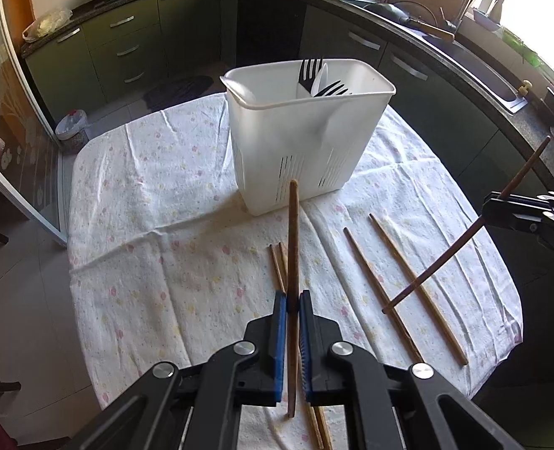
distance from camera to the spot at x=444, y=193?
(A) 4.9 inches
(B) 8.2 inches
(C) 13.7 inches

C

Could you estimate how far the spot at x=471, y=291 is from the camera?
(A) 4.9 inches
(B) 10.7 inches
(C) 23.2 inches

B

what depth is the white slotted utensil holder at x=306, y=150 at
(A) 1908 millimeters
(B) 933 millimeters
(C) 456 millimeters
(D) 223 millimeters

D

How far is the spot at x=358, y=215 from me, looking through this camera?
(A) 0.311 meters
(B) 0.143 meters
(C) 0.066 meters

A

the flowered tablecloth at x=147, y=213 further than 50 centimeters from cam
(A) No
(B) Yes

A

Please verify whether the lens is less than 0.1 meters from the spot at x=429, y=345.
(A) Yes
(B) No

B

